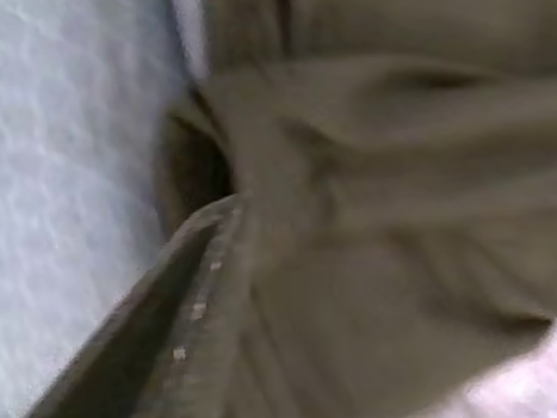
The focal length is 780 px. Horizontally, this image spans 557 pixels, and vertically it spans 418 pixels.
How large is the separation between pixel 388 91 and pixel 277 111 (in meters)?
0.033

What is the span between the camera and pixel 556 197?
8.68 inches

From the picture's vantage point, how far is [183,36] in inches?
6.98

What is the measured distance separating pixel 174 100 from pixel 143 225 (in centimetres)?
2.9

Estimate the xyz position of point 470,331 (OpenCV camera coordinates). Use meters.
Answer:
(0.053, 0.034, 0.207)

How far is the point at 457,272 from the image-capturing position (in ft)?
0.683

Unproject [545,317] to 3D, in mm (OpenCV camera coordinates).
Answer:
(81, 33, 226)

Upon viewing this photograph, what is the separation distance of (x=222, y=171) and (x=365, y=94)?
0.036m

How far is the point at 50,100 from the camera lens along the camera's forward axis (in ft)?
0.565

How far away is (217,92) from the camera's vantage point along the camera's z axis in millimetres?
155

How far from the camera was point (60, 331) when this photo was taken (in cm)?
18.4

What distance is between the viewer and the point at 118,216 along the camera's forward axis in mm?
181

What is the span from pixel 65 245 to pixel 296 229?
0.162 ft

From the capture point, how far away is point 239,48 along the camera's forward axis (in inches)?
6.77

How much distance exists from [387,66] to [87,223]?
75mm

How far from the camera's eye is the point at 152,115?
0.589 ft

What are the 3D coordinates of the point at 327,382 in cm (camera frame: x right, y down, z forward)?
(1.2, 4.1, 18.4)
